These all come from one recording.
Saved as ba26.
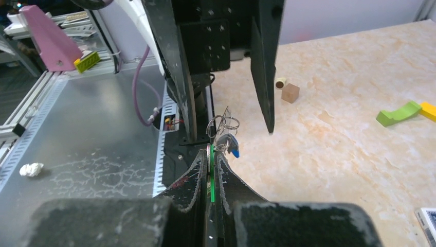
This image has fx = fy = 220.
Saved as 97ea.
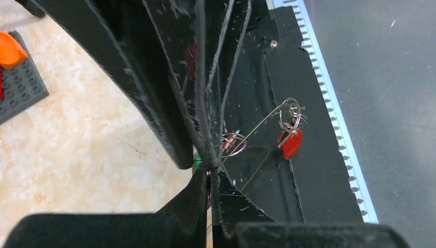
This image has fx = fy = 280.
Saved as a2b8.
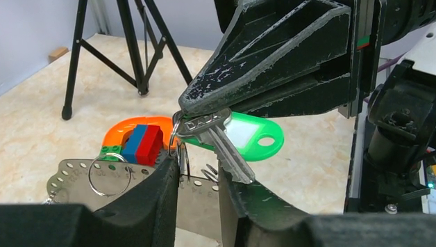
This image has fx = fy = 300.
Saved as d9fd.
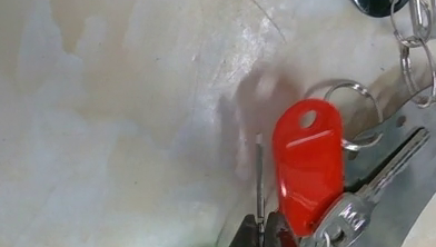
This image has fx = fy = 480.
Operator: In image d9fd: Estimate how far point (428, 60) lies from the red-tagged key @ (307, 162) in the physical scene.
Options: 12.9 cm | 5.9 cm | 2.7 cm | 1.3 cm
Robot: 5.9 cm
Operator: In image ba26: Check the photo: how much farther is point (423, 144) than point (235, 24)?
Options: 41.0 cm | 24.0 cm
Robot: 24.0 cm
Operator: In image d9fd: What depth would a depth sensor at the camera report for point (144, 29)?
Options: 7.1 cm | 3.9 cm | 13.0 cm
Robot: 13.0 cm
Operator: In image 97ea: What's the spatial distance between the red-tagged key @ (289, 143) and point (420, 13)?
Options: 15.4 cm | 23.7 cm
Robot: 23.7 cm
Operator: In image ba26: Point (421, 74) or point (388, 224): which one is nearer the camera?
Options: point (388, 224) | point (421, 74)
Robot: point (388, 224)
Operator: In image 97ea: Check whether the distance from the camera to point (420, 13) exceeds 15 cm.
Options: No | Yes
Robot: Yes
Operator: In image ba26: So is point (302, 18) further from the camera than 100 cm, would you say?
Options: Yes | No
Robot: No
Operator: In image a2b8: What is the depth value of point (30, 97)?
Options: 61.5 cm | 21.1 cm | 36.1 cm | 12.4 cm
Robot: 61.5 cm
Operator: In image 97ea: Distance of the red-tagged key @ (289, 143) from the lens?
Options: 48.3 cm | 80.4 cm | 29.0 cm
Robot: 29.0 cm
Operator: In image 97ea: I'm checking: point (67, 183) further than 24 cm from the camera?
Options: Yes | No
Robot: Yes
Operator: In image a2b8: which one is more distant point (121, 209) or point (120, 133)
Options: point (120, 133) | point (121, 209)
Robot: point (120, 133)
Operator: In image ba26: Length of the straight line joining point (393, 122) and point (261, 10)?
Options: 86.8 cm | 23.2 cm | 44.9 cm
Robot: 44.9 cm
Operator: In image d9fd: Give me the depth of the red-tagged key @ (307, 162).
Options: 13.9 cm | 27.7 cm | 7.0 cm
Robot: 13.9 cm
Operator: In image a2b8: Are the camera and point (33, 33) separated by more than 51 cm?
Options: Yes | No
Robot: Yes
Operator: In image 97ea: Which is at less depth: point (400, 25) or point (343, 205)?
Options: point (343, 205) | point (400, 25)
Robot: point (343, 205)
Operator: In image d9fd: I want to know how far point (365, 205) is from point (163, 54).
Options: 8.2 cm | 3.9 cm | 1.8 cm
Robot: 8.2 cm
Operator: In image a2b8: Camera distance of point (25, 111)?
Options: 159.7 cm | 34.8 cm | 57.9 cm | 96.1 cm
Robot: 57.9 cm
